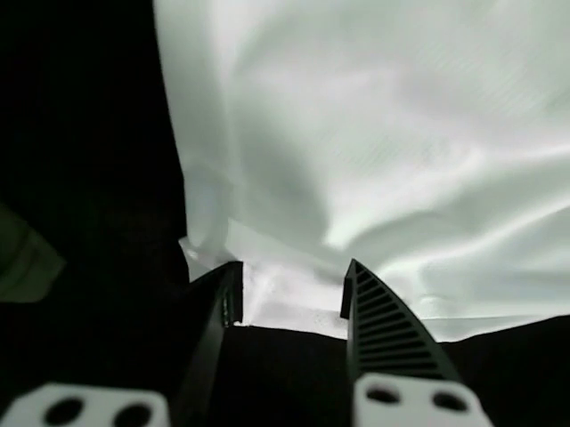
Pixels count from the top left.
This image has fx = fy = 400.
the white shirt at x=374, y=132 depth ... 133 millimetres
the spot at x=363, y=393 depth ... 76 millimetres
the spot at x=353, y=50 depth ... 120 millimetres
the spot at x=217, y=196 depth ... 144 millimetres
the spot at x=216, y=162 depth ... 138 millimetres
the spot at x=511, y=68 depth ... 123 millimetres
